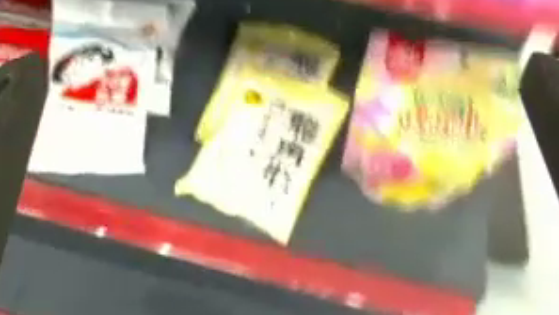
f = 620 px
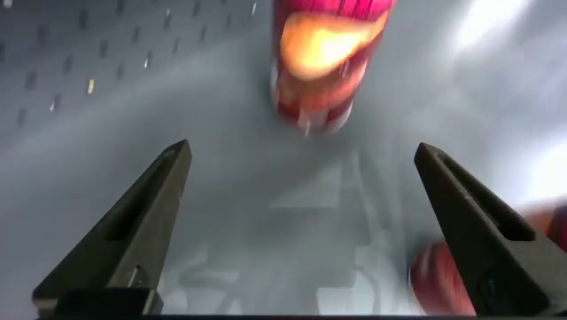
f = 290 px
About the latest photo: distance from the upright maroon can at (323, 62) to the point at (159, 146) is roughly 0.140 meters
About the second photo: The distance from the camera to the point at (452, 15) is 0.278 meters.
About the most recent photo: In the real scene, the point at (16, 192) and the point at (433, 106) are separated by 0.321 meters, point to point.
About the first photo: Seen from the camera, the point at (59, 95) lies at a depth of 0.675 meters.
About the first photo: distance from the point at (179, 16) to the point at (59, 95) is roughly 0.180 meters
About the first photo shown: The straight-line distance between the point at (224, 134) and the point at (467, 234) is 0.281 meters.
